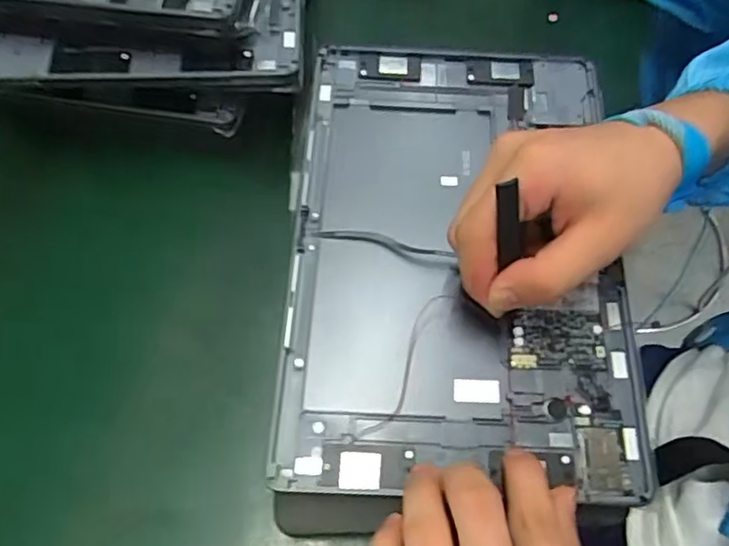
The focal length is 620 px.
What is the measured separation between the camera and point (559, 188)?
0.26 meters

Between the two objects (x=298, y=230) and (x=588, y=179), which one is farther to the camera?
(x=298, y=230)

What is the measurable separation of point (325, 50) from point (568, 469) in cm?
26.8

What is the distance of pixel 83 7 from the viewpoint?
309mm

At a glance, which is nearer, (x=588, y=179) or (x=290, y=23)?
(x=588, y=179)

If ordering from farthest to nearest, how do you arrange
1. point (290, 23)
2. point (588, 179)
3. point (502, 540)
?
point (290, 23)
point (588, 179)
point (502, 540)

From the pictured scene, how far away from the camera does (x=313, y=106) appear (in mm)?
358

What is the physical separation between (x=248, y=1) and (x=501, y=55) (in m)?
0.15

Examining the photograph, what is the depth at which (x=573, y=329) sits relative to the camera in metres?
0.30

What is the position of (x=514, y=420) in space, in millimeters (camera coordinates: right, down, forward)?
(68, 67, 278)

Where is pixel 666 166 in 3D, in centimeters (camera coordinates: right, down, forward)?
(13.7, -4.8, 27.1)

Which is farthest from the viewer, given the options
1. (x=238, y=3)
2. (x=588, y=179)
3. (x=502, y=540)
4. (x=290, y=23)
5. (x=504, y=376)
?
(x=290, y=23)

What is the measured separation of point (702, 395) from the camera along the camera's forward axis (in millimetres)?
409

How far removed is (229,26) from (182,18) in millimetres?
22

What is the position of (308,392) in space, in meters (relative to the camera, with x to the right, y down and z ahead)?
(-0.025, 0.055, 0.285)

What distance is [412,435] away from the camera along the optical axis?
0.28 m

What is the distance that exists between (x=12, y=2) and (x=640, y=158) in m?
0.31

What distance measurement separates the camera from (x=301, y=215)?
12.86 inches

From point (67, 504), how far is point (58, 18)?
23.7 cm

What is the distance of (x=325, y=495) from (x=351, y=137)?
193mm

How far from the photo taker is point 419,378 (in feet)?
0.95

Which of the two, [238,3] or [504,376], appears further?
[238,3]

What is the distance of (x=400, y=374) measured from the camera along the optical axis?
0.951 feet
